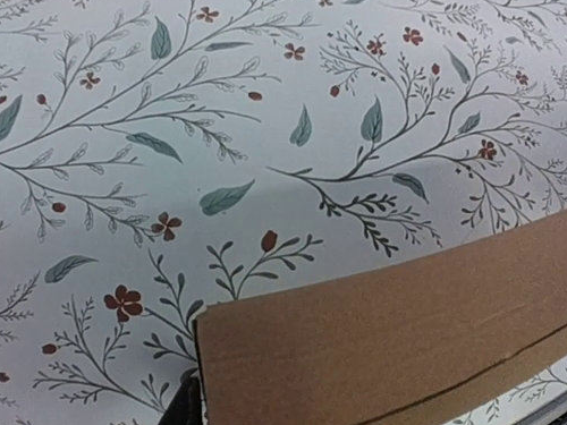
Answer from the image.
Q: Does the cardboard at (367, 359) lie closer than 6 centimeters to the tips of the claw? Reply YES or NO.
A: YES.
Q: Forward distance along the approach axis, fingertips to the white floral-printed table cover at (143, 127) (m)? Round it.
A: 0.15 meters.
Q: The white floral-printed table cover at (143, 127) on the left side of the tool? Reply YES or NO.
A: YES.
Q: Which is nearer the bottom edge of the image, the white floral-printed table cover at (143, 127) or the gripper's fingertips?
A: The gripper's fingertips.
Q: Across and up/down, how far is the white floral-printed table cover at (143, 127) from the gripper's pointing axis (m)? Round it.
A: Left by 0.06 meters, up by 0.03 meters.
